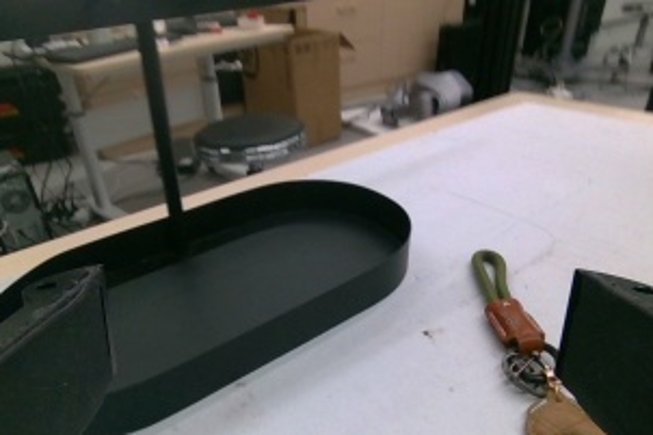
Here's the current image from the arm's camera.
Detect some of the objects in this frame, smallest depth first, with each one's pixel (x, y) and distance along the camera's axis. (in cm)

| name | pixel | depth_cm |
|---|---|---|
| round black stool | [249, 141] | 118.7 |
| cardboard box | [299, 76] | 214.6 |

